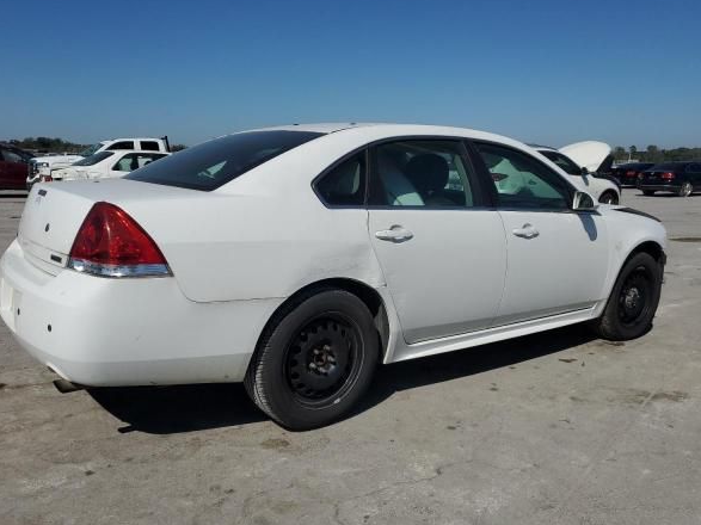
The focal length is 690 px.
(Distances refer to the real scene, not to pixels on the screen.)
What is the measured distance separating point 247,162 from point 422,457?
1692 mm

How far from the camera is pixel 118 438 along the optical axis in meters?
3.37

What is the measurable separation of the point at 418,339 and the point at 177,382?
141cm

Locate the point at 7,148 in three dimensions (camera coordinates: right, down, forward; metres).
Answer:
(-10.22, -3.40, 20.43)

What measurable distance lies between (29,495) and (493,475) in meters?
1.99

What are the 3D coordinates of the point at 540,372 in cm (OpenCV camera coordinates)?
(125, 73, 455)

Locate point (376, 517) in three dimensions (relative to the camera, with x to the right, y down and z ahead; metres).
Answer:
(0.10, 1.02, 2.74)

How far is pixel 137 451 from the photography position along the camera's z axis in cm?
323

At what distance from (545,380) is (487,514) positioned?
1.78 metres

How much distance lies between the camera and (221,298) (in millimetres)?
3093

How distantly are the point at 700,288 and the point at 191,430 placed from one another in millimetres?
6157

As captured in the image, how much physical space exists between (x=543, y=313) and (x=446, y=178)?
1.18 meters

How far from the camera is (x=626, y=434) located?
11.8 feet

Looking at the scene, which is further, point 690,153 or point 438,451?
point 690,153

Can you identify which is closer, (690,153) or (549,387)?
(549,387)

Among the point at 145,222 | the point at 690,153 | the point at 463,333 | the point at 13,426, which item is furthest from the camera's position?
the point at 690,153

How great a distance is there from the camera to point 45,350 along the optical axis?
2.98 m

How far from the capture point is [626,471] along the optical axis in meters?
3.19

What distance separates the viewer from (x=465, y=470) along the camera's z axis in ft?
10.3

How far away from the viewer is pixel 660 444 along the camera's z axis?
11.4 ft

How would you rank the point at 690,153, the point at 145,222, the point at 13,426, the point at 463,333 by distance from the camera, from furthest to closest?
the point at 690,153, the point at 463,333, the point at 13,426, the point at 145,222

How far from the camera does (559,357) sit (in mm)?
4894

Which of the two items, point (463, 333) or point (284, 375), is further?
point (463, 333)
